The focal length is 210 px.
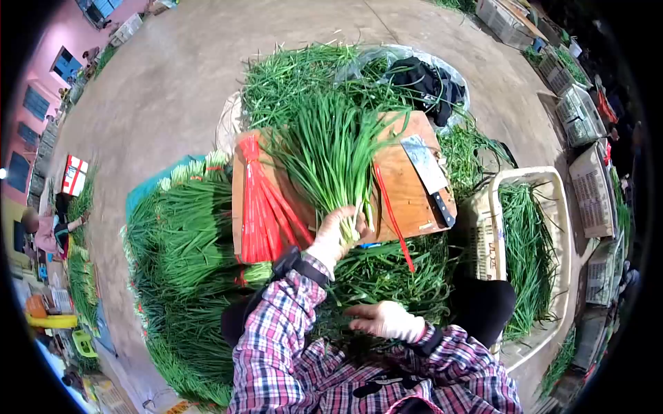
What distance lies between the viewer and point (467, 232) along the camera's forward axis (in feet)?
1.964

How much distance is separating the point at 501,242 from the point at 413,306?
0.285 m

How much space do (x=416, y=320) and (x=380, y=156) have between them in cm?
40.5

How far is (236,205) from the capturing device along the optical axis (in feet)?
1.758

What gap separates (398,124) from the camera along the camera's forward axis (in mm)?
565

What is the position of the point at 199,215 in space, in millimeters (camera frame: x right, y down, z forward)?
(-455, 73, 662)

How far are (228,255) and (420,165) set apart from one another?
2.177ft

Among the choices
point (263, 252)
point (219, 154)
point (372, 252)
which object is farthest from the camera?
point (219, 154)

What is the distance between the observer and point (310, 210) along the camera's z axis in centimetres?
53.2

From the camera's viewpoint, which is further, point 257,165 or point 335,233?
point 257,165

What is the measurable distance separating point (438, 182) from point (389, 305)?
34.1 centimetres

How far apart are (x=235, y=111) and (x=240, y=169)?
56.7 centimetres

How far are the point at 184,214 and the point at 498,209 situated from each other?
0.994 m

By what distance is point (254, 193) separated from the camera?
0.524 meters

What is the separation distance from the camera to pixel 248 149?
1.802 feet

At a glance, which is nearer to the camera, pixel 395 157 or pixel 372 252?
pixel 395 157

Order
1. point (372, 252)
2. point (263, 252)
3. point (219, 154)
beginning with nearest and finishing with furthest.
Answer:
1. point (263, 252)
2. point (372, 252)
3. point (219, 154)

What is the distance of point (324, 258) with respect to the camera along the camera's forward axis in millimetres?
384

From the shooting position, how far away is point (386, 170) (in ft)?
1.747

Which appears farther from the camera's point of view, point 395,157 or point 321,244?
point 395,157

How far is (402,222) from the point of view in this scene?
1.676 ft

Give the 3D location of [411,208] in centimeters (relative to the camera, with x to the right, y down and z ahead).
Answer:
(21.6, 3.6, 50.7)

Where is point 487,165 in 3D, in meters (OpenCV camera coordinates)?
(0.769, -0.139, 0.788)
